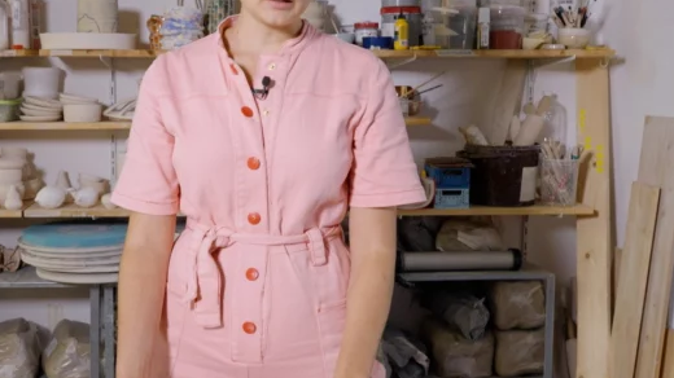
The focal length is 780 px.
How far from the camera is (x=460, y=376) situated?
3.02 metres

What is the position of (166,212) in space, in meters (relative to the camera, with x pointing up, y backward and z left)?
(-0.04, -1.42, 0.31)

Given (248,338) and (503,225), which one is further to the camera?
(503,225)

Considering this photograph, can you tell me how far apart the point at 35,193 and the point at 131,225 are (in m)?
1.68

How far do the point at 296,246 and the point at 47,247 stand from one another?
157 cm

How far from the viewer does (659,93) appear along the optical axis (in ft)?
9.52

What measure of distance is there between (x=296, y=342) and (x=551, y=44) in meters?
2.03

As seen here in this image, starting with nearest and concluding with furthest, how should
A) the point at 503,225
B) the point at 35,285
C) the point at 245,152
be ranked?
the point at 245,152 < the point at 35,285 < the point at 503,225

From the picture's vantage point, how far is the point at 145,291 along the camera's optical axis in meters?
1.38

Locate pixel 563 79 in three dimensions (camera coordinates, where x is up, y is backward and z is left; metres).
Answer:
(0.45, -3.35, -0.91)

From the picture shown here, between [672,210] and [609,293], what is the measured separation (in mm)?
449

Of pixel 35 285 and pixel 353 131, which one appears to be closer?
pixel 353 131

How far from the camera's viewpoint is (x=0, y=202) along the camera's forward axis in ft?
9.06

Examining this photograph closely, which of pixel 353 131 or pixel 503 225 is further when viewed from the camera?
pixel 503 225

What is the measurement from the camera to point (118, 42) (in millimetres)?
2751

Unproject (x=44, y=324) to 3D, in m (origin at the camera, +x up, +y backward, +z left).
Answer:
(-0.57, -3.17, 1.22)

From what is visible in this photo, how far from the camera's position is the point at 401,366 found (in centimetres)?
292

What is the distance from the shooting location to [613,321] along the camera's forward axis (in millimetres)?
3035

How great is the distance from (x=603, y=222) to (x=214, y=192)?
2.08m

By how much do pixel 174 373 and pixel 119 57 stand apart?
1825 millimetres

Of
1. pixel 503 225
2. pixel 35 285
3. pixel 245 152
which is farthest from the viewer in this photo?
pixel 503 225

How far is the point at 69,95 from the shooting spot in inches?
111

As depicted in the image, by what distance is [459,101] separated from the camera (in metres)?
3.33
